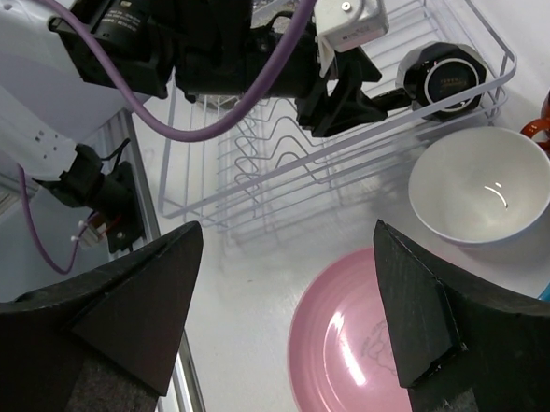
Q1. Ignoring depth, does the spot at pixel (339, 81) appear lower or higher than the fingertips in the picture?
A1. In the picture, the spot at pixel (339, 81) appears higher than the fingertips.

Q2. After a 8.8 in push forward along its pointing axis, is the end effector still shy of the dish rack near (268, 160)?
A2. yes

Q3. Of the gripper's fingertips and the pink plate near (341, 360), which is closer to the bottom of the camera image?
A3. The pink plate near (341, 360) is closer to the bottom edge than the gripper's fingertips.

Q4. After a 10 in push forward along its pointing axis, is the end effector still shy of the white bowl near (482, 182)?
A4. no

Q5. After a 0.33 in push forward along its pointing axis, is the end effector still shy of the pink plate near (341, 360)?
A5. yes

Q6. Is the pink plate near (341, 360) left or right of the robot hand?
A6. The pink plate near (341, 360)? right.

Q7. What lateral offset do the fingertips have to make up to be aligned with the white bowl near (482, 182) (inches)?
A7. 7.3 in to the right to line up with the white bowl near (482, 182).

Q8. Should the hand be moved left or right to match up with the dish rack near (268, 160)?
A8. I'm going with left.

